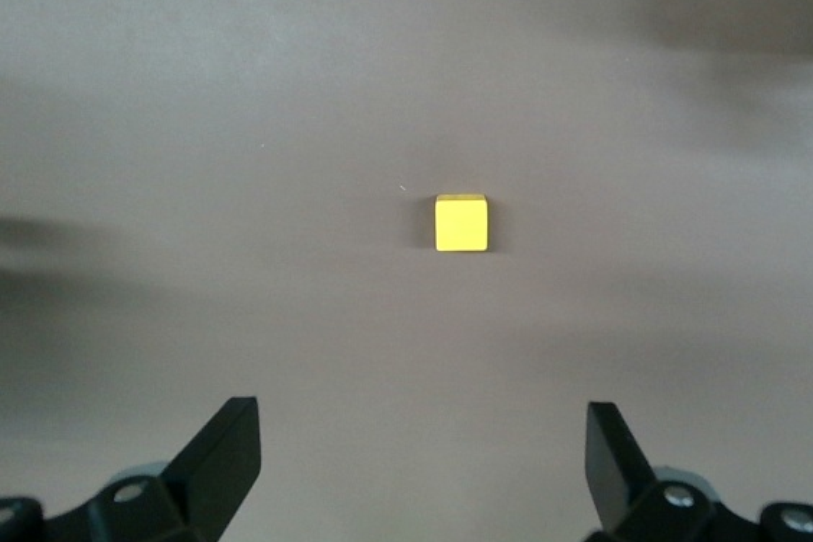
Tell me if the tool tip is pointed at the yellow cube with no more than 2 in of miss.
Answer:
yes
how far is the yellow cube in front of gripper along the direction its pointing
Give it in inches.
Answer:
~15 in
